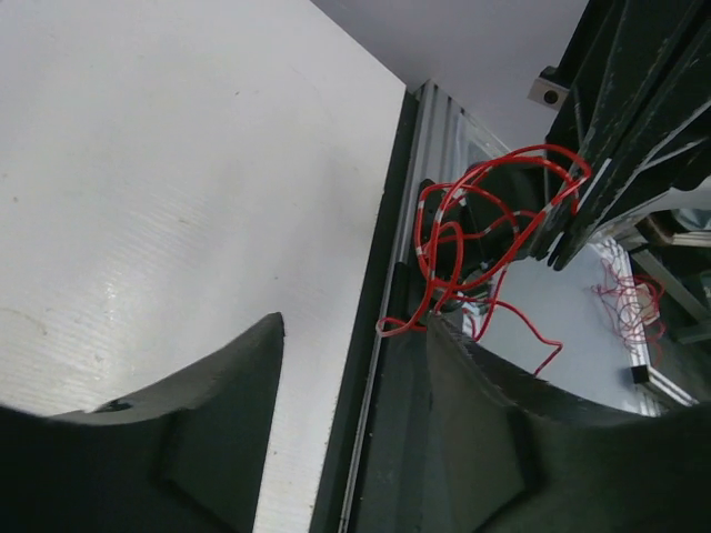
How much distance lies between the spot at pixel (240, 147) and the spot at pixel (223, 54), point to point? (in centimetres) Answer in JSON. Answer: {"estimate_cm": 10.6}
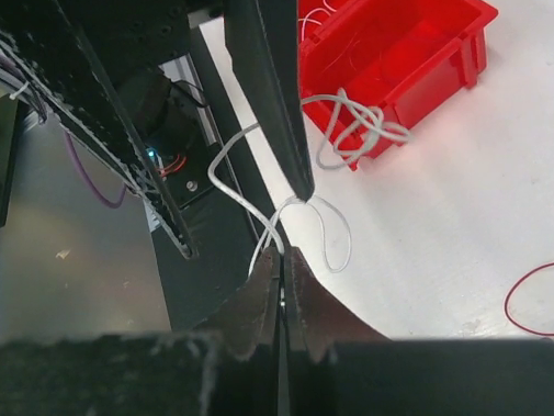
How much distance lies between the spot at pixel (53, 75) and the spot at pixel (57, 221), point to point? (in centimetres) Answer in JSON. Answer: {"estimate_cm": 60.7}
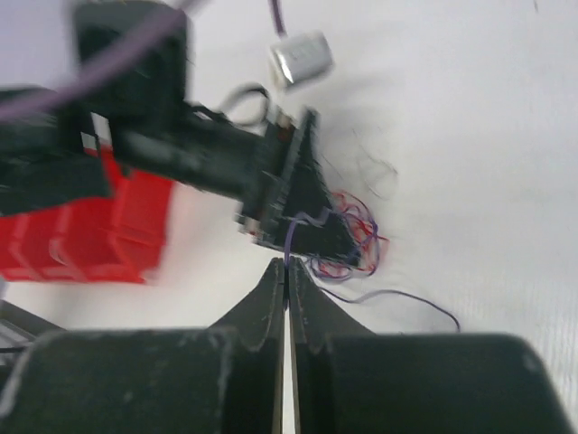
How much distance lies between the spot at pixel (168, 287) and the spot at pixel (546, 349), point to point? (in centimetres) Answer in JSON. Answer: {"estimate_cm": 38.5}
